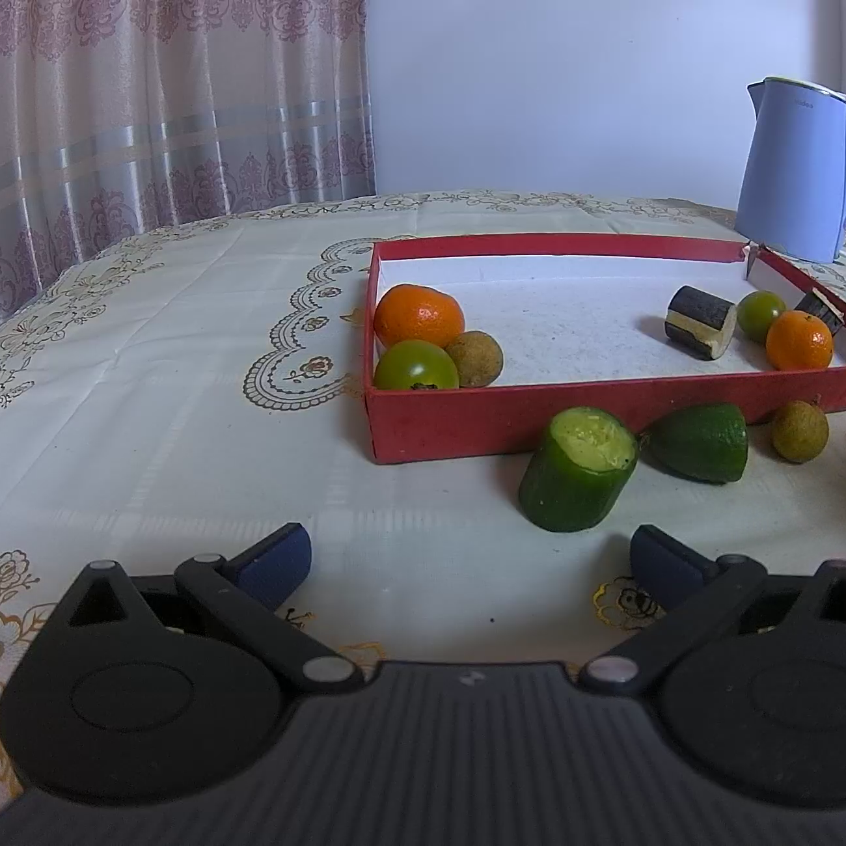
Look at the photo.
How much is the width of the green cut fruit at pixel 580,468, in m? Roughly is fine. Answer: 0.03 m
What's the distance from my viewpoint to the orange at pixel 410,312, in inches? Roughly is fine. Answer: 9 in
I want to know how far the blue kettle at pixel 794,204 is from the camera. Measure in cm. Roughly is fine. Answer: 45 cm
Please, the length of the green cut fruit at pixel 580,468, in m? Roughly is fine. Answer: 0.04 m
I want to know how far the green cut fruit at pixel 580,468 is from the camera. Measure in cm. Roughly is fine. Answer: 14 cm
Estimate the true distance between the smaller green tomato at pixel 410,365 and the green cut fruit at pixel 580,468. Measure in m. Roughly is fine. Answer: 0.08 m
